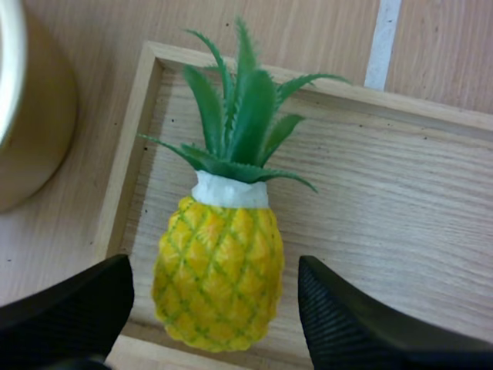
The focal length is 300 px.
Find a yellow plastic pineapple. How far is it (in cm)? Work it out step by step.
Location: (219, 270)
Opposite edges: (173, 338), (262, 69)
Size in pixels = √((262 - 173)² + (338 - 69)²) = 283 px
Real size ≈ 10.4 cm
Depth = focal length · real size / size in pixels = 300 · 10.4 / 283 = 11.0 cm
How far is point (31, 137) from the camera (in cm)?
13.5
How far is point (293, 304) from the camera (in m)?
0.162
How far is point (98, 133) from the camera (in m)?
0.180
